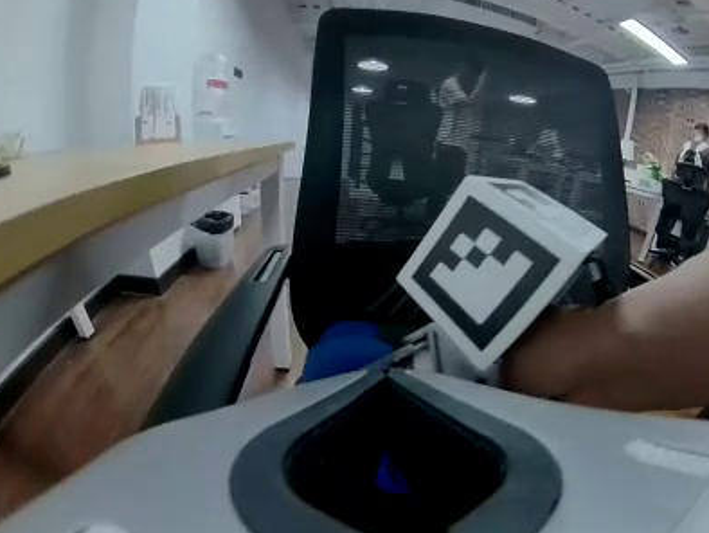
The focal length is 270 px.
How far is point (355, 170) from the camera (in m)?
0.302
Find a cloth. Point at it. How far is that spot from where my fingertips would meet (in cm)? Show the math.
Where the fingertips would meet: at (397, 367), depth ≈ 11.0 cm
Cloth: at (337, 352), depth ≈ 22.6 cm
Ahead = object depth − fingertip depth = 22.6 − 11.0 = 11.6 cm
Right of the fingertips ≈ -4.4 cm
Down from the fingertips ≈ 4.2 cm
Distance = √(ahead² + right² + down²) = √(11.6² + (-4.4)² + 4.2²) = 13.1 cm
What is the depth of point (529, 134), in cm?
33.2
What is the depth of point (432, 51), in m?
0.325
